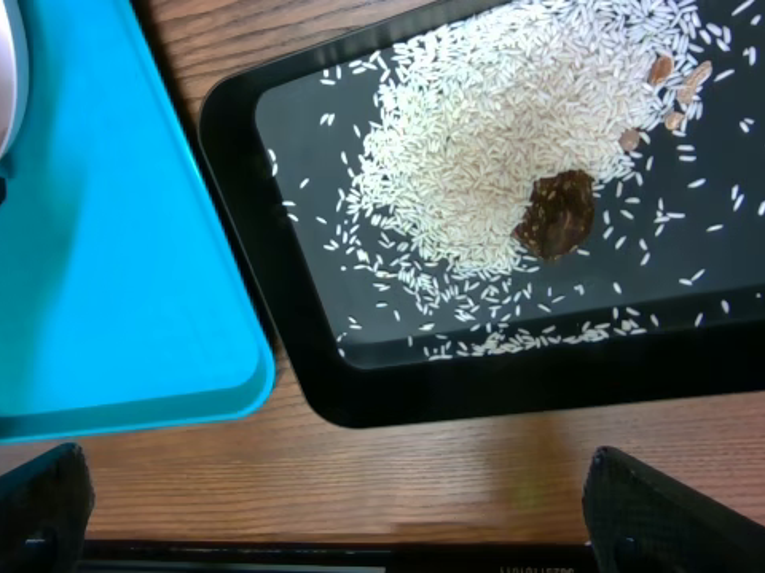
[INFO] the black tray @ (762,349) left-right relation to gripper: Right.
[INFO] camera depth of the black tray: 23.7 cm.
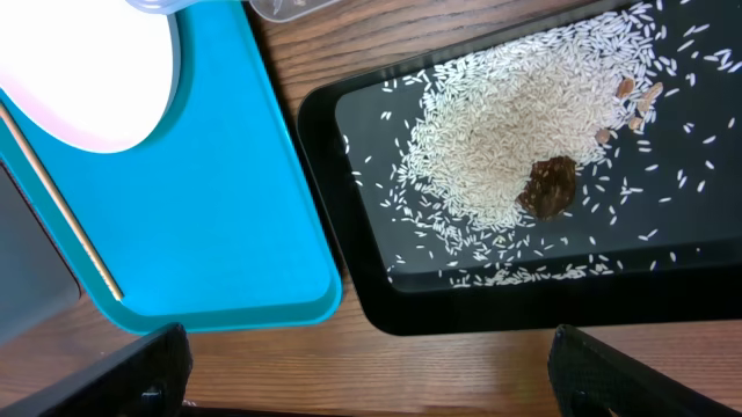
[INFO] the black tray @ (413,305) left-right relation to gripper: Right.
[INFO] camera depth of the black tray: 30.3 cm.
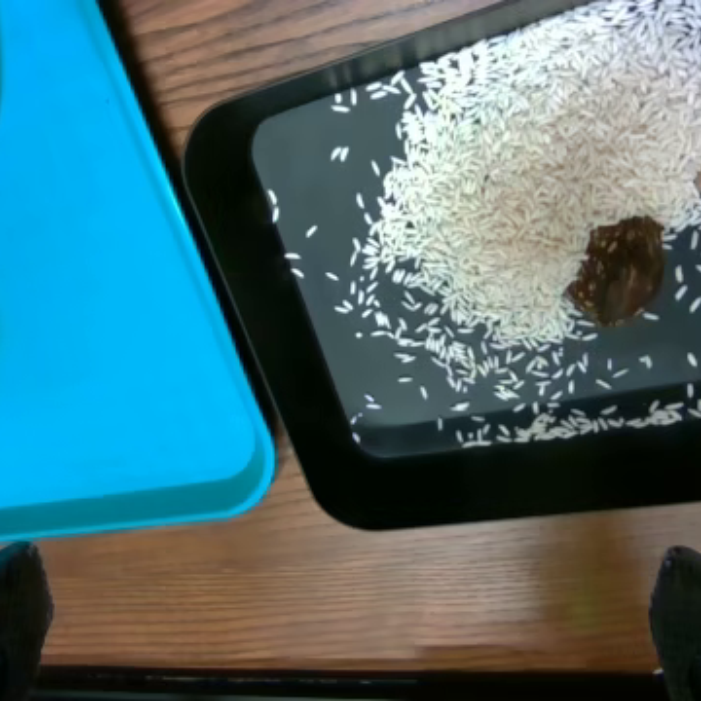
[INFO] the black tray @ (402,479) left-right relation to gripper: Right.
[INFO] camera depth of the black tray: 30.1 cm.
